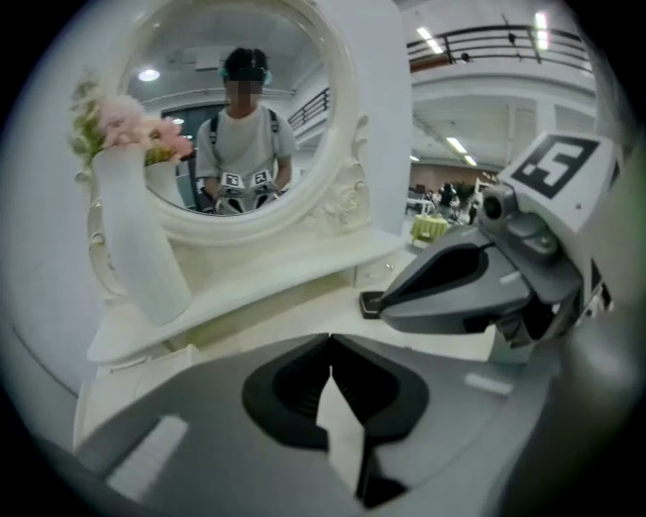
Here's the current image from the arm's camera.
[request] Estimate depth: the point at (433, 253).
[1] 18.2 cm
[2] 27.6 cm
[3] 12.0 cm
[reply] 3
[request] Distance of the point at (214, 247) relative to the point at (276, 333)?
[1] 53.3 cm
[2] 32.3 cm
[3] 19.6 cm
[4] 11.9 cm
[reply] 3
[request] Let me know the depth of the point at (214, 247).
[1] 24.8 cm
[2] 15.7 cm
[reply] 1
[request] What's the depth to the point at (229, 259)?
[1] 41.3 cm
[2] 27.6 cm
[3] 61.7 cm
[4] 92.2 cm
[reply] 2
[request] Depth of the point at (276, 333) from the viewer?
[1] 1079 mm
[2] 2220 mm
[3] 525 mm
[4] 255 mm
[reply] 4
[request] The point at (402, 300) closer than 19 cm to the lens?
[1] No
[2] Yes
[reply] 2
